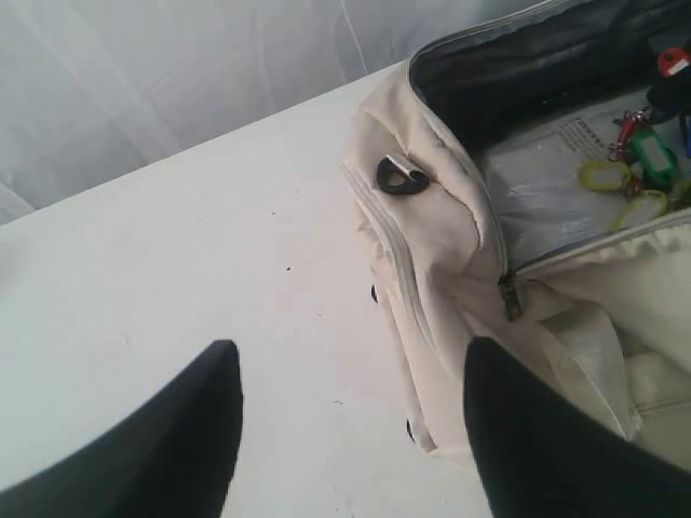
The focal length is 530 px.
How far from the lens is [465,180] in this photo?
344 mm

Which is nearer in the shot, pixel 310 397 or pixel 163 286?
pixel 310 397

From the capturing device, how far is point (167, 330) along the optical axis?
22.10 inches

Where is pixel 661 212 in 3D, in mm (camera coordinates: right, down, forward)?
(229, -17, 388)

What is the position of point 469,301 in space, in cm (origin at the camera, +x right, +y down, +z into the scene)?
(7.8, 4.1, 33.0)

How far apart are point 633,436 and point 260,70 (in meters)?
0.66

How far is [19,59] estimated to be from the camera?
0.68m

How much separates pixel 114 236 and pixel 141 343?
179mm

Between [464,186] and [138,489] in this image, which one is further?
[464,186]

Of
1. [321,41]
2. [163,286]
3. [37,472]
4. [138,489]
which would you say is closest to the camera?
[138,489]

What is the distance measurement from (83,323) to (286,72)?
0.44 m

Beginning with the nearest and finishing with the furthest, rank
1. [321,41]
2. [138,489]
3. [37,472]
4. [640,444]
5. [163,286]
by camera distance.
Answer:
[138,489]
[640,444]
[37,472]
[163,286]
[321,41]

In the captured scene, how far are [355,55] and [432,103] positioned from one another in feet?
1.26

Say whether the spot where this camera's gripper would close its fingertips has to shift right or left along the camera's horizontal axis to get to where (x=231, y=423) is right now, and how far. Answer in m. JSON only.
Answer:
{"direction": "left", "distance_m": 0.027}

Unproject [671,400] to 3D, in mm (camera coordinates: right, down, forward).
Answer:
(192, 98, 315)

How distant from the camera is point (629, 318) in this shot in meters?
0.33

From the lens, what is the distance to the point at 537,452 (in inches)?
3.41

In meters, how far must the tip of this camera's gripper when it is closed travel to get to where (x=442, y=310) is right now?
0.19

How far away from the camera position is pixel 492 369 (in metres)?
0.11

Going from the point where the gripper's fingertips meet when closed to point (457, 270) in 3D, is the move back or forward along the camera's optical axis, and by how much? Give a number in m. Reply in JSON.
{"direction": "forward", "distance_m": 0.193}

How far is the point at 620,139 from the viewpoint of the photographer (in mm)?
435

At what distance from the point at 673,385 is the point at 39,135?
804 mm

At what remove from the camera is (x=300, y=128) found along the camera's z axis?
2.336 feet

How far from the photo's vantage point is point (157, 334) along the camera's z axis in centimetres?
56.3

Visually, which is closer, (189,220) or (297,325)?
(297,325)

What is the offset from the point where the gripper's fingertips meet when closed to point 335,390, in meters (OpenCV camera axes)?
(-0.009, 0.104, 0.347)

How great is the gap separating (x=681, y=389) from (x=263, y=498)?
0.31 m
